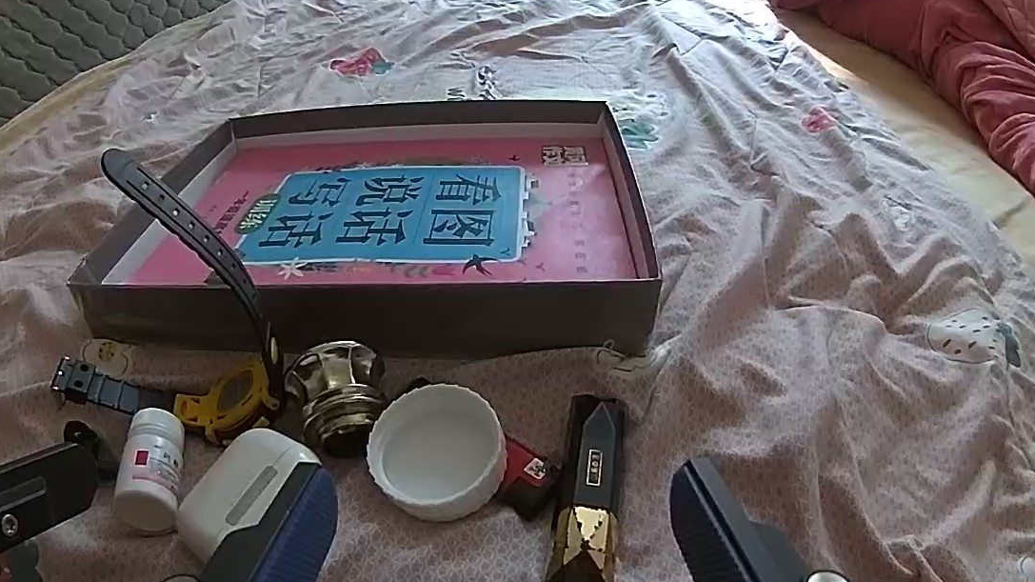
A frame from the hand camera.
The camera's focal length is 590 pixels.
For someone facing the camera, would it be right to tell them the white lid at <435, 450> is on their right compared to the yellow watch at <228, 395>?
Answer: no
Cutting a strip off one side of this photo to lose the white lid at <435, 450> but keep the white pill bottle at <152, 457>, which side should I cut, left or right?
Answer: right
